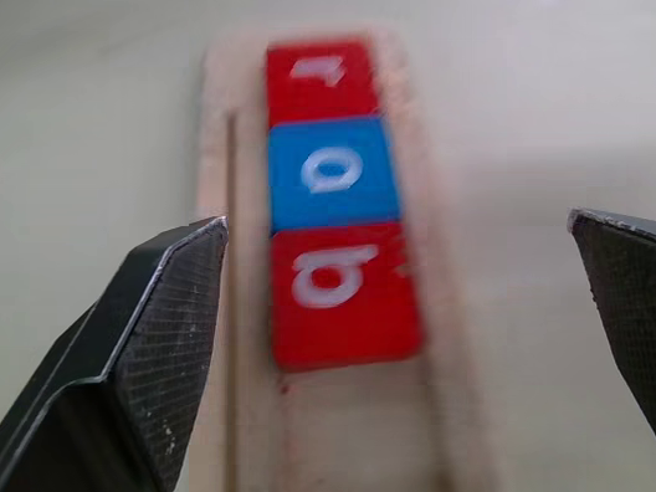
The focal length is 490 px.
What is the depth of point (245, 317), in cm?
11.1
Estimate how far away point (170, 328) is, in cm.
7.0
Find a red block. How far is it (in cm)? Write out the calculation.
Pixel: (343, 287)
Edge pixels: (273, 302), (414, 290)
Apparent span = sqrt((414 - 273)^2 + (302 - 290)^2) = 142 px
Real span: about 3.1 cm
Depth = focal length * real span / apparent span = 490 * 3.1 / 142 = 10.7 cm
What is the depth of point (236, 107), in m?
0.140
